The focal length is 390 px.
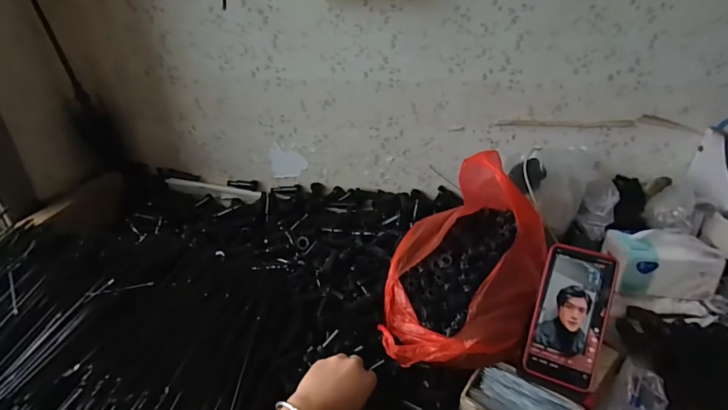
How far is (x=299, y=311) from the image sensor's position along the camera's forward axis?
555 mm

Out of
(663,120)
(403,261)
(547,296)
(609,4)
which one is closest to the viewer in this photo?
(547,296)

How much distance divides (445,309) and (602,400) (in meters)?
0.21

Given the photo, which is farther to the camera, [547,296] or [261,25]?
[261,25]

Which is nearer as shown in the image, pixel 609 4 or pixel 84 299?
pixel 84 299

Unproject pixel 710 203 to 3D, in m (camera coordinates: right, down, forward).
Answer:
(0.621, -0.003, 0.706)

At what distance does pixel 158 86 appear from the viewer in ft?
2.70

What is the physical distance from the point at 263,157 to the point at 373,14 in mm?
374

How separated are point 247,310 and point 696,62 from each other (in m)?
0.86

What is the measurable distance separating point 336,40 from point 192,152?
1.346 ft

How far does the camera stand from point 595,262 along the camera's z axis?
1.599ft

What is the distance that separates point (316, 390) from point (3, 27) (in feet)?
2.44

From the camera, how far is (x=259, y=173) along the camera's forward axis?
88.5 centimetres

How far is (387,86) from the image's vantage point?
0.76 meters

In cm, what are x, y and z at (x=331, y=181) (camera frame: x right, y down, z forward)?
(-7.1, -5.3, 87.3)

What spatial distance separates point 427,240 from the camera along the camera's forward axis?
1.965 feet

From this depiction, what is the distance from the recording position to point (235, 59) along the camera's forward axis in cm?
75.1

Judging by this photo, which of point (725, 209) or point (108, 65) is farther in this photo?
point (108, 65)

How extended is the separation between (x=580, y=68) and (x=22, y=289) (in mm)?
920

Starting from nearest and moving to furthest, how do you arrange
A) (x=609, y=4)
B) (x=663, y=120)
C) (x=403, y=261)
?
(x=403, y=261) < (x=609, y=4) < (x=663, y=120)

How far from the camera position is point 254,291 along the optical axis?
0.56 m

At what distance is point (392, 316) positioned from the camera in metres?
0.56

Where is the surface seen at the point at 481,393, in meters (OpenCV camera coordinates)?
(0.149, 0.238, 0.497)
